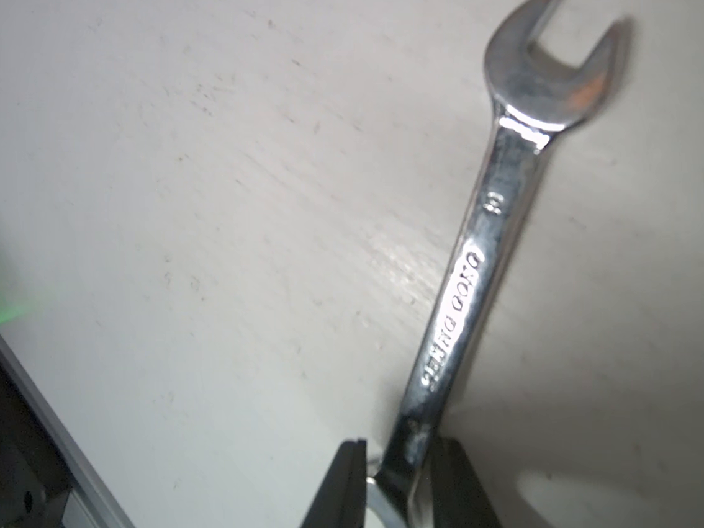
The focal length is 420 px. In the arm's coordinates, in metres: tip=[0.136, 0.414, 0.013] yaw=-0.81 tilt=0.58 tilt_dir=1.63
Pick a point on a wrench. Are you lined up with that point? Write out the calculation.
Wrench: at (548, 95)
Spot straight below the gripper: (393, 462)
Gap right in the picture ≈ 0.030 m
Gap up in the picture ≈ 0.074 m
Picture right, in the arm's axes = (cos(yaw), sin(yaw)) = (cos(-0.81), sin(-0.81)) = (0.689, -0.724)
Picture up, in the arm's axes = (-sin(yaw), cos(yaw)) = (0.724, 0.689)
Move = gap right × picture right + gap up × picture up = 0.030 × (0.689, -0.724) + 0.074 × (0.724, 0.689) = (0.074, 0.029) m
New position = tip + move = (0.136, 0.414) + (0.074, 0.029) = (0.210, 0.443) m
Length of the move = √(0.074² + 0.029²) = 0.079 m
Lined up (within 0.02 m)? 0.079 ≥ 0.02, so no
